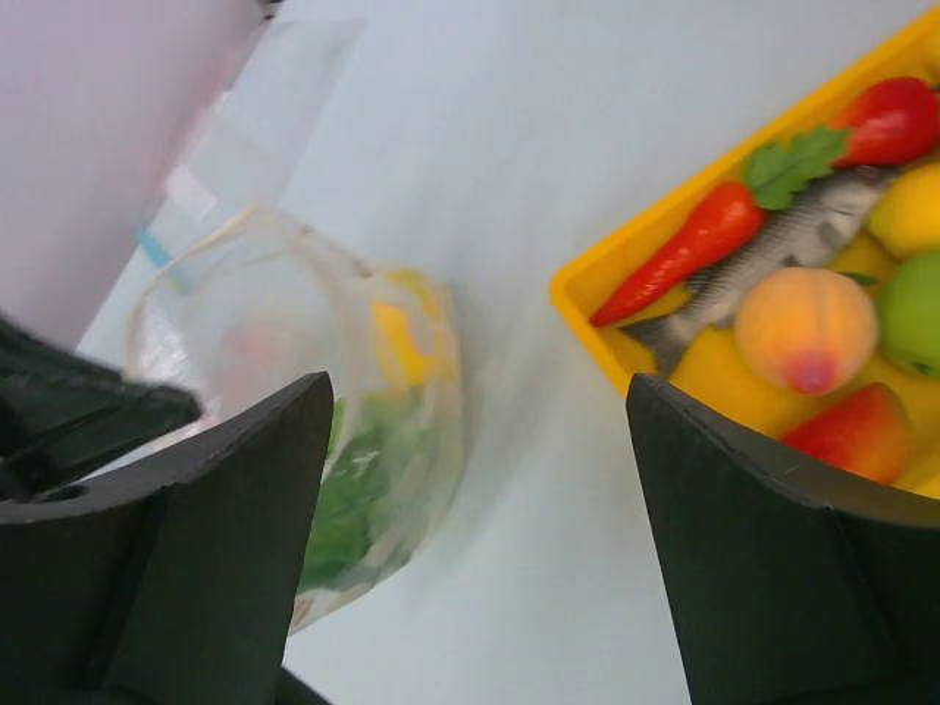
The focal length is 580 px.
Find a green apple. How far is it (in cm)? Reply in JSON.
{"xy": [914, 309], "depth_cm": 32.7}
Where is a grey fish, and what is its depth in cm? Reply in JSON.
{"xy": [764, 265], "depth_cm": 38.3}
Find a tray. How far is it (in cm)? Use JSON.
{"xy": [588, 287], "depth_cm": 42.1}
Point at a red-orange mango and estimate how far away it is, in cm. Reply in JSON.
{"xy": [859, 426], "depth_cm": 32.3}
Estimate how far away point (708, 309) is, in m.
0.40
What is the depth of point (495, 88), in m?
0.59
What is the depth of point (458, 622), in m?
0.43
